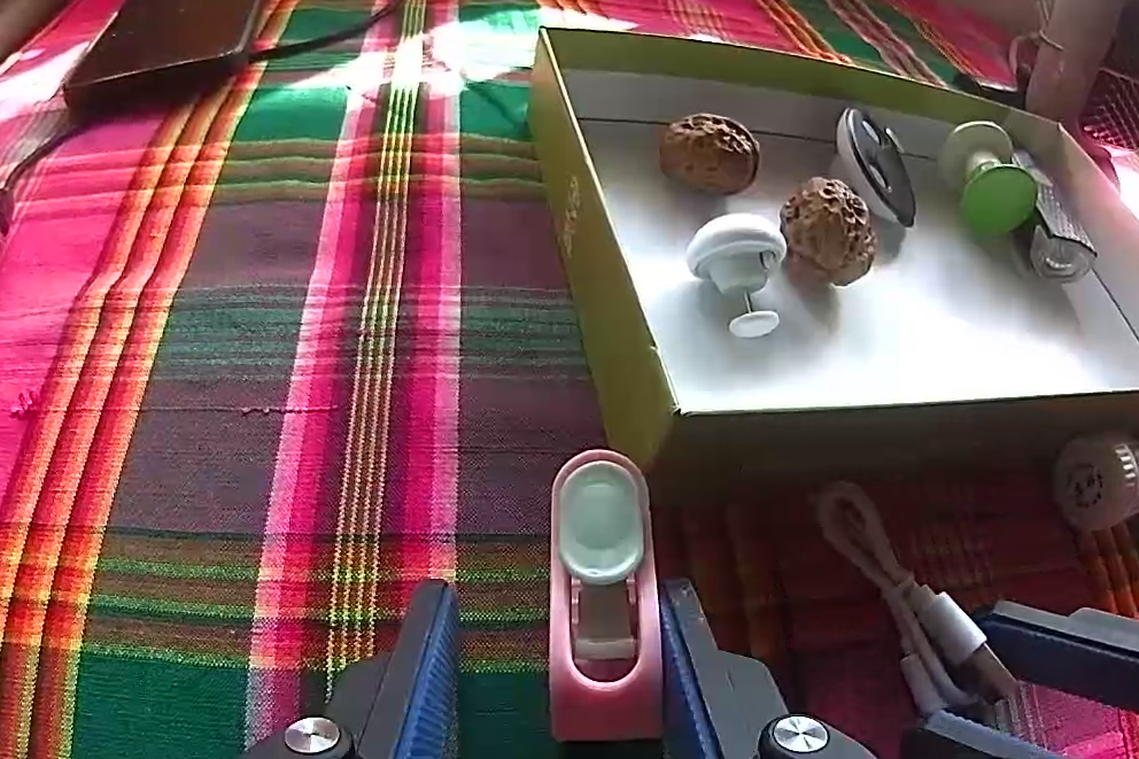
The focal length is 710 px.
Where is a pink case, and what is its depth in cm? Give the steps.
Position in the image: (593, 710)
Opposite edges: (551, 596), (657, 594)
Size in the image = sqrt((657 - 551)^2 + (596 - 594)^2) = 106 px
Actual size ≈ 1.7 cm
Depth = focal length * actual size / size in the image = 710 * 1.7 / 106 = 11.4 cm
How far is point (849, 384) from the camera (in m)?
0.172
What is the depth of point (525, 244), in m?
0.187
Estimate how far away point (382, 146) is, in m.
0.204
